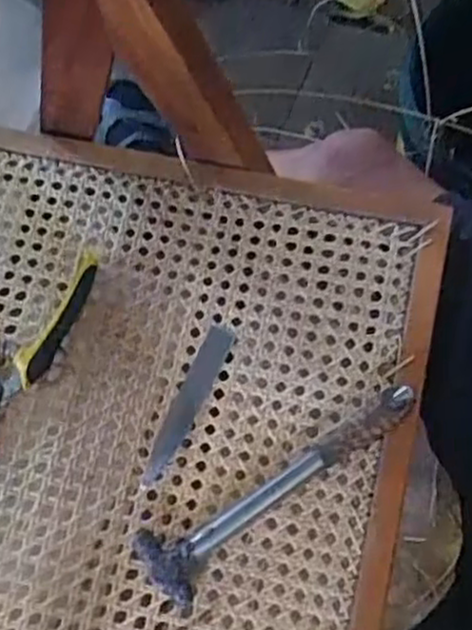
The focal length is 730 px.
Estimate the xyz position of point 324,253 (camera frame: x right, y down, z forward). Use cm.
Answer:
(7.4, -5.1, 60.5)

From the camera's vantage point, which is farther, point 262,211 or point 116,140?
point 116,140

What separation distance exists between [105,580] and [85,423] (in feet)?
0.393

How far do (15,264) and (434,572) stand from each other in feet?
2.235

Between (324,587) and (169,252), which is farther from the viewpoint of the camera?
(169,252)

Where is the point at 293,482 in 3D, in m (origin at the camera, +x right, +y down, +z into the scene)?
(0.043, 0.124, 0.533)

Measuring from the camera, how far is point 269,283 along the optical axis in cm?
60.0

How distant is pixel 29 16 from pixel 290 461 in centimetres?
82.3

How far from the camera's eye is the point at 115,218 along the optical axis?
626 millimetres

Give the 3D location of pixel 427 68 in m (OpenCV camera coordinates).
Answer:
(0.186, -0.239, 0.718)

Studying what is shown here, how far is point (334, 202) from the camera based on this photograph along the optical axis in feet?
2.046

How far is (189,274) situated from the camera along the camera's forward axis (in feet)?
1.983

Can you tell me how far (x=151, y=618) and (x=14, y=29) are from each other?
0.894 meters

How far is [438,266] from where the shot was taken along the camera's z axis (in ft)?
1.949

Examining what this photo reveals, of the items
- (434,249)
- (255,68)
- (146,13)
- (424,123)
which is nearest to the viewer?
(146,13)

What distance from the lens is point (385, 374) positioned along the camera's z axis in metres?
0.569

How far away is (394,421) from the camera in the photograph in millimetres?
544

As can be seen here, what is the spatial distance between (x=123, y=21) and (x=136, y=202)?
158 millimetres

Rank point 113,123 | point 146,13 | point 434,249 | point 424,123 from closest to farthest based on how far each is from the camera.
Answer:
point 146,13
point 434,249
point 424,123
point 113,123

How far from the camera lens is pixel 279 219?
0.617 m

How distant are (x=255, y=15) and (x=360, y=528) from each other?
759mm

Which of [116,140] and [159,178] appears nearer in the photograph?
[159,178]

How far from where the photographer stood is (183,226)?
0.618m
